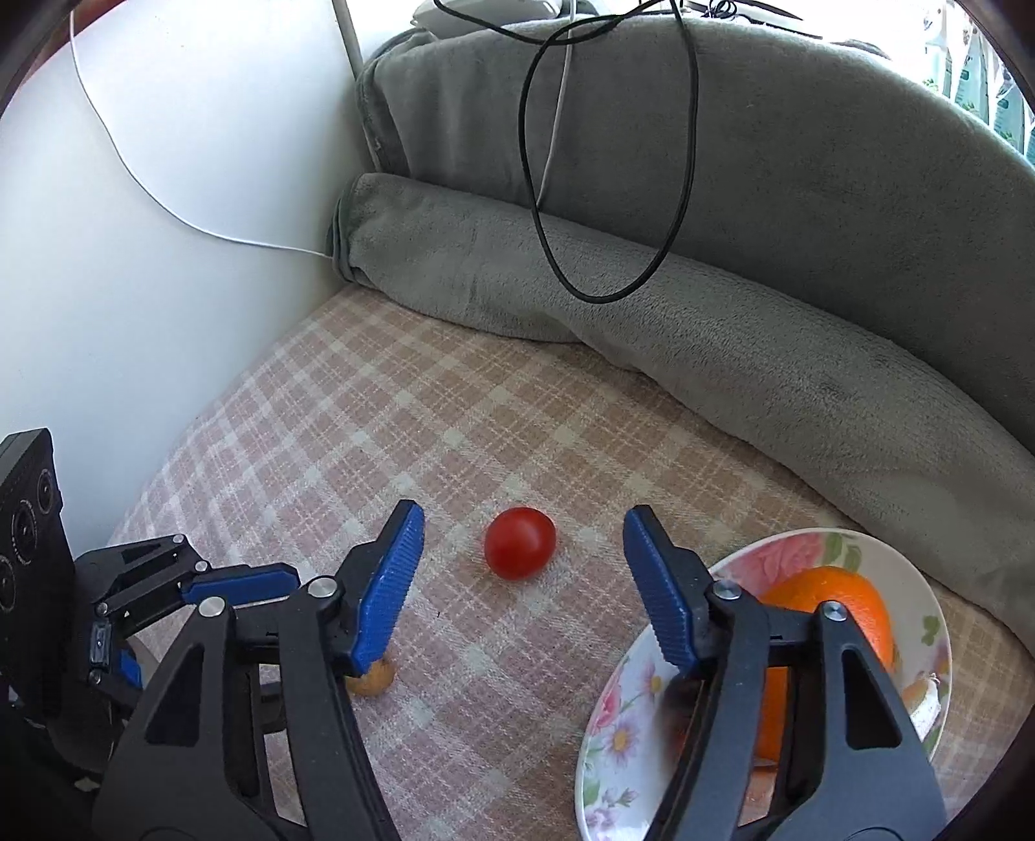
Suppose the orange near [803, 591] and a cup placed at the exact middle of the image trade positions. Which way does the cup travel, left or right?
right
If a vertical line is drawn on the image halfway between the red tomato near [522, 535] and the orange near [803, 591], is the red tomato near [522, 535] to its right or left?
left
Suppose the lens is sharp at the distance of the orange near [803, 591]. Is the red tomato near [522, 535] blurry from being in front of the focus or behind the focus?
behind the focus
